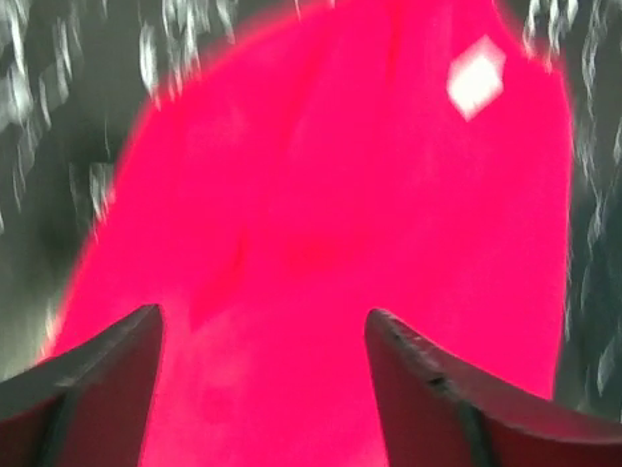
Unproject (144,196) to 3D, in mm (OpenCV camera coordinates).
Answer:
(-114, -25, 346)

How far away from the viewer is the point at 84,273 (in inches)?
13.03

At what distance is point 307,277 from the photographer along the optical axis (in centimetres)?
37.0

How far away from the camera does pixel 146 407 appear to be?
5.16 inches

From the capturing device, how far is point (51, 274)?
326mm

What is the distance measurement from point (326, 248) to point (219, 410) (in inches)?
5.33

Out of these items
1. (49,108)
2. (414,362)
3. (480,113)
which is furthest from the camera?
(480,113)

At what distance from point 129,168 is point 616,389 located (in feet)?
1.363

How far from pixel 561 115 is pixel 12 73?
0.417m

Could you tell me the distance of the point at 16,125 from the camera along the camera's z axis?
0.329 meters

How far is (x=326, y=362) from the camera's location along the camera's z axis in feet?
1.204

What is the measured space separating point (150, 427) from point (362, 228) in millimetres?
202

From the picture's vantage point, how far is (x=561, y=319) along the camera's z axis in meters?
0.423

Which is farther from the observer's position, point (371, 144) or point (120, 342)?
point (371, 144)

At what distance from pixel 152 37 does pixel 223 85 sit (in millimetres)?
59

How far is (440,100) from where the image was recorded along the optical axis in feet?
1.355

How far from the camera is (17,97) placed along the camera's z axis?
1.087ft

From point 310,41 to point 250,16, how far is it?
47 mm

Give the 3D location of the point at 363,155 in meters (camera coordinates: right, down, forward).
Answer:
(0.038, -0.058, 0.392)

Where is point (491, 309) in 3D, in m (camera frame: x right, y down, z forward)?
(0.138, 0.059, 0.407)

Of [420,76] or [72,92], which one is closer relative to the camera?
[72,92]

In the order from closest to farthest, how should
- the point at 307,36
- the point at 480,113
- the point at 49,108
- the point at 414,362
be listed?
the point at 414,362 < the point at 49,108 < the point at 307,36 < the point at 480,113

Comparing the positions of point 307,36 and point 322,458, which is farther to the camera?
point 307,36
